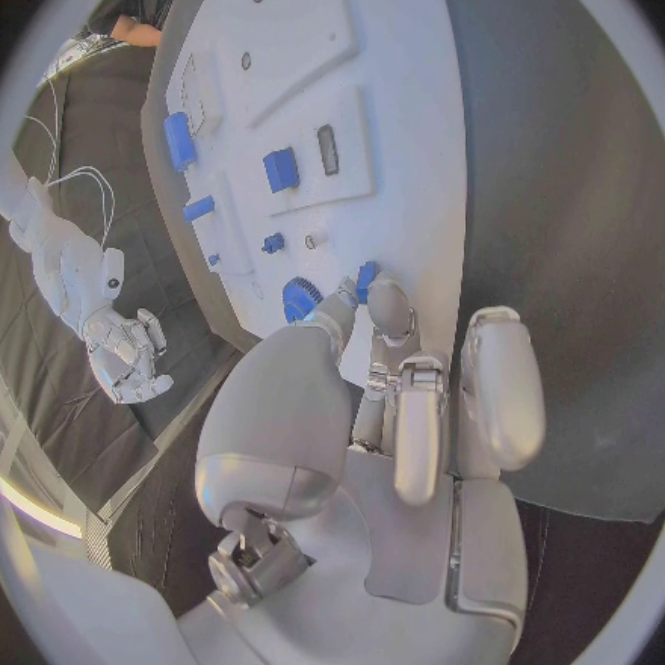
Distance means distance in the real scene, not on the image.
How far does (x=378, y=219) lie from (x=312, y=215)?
57 millimetres

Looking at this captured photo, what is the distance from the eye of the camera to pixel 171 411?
0.972 meters

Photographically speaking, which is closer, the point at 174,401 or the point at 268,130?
the point at 268,130

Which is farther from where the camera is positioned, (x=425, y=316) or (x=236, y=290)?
(x=236, y=290)

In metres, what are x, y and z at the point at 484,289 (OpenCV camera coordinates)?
(0.090, -0.021, 0.099)

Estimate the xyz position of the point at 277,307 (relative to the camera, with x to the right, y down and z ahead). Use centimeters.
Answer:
(-7.3, -2.6, 26.3)

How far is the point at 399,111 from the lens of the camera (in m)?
0.077

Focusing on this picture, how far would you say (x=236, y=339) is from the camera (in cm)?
49.6

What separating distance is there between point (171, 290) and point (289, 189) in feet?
3.670

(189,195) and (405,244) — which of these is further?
(189,195)

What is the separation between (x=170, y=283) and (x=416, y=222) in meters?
1.197

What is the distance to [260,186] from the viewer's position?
0.537 feet

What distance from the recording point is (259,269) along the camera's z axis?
244mm

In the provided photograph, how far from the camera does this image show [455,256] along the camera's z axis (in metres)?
0.099

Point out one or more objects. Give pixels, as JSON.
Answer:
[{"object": "small blue peg", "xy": [366, 281]}]

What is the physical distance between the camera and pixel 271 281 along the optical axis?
0.786 ft

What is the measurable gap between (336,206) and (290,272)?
0.089 metres

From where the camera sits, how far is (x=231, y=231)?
21.7 centimetres
